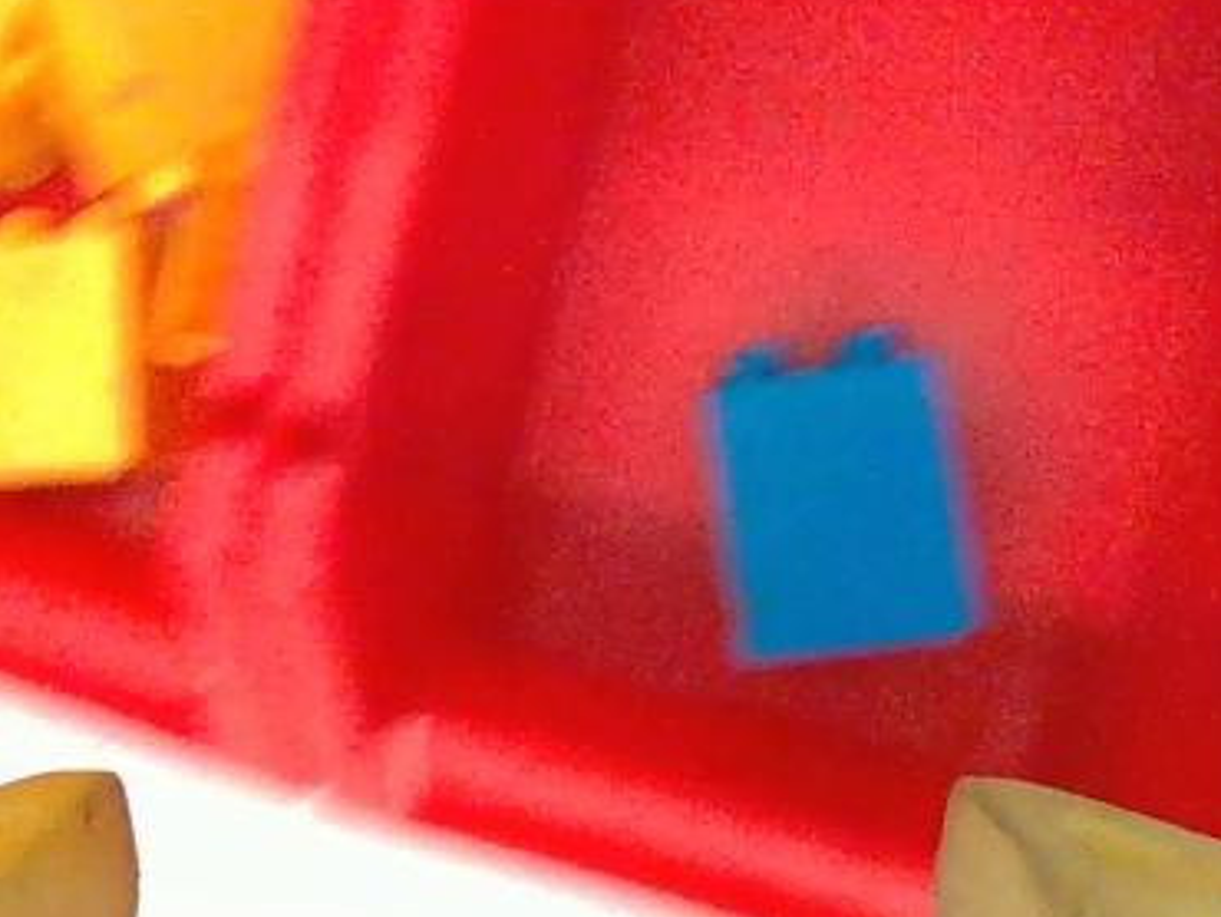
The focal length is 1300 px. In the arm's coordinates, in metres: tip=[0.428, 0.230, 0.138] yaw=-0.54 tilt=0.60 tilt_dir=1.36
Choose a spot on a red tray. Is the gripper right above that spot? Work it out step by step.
Red tray: pixel (460, 740)
Where the gripper would land: (691, 657)
Gap right in the picture: about -0.028 m
Gap up in the picture: about -0.008 m
Picture right, in the arm's axes = (cos(yaw), sin(yaw)) = (cos(-0.54), sin(-0.54)) = (0.858, -0.514)
Picture up, in the arm's axes = (-sin(yaw), cos(yaw)) = (0.514, 0.858)
Move = gap right * picture right + gap up * picture up = -0.028 * (0.858, -0.514) + (-0.008) * (0.514, 0.858) = (-0.028, 0.008) m
Target = tip + move = (0.428, 0.230) + (-0.028, 0.008) = (0.400, 0.238) m
Length of the move = sqrt((-0.028)^2 + 0.008^2) = 0.029 m
Lined up (within 0.02 m)? 0.029 >= 0.02, so no
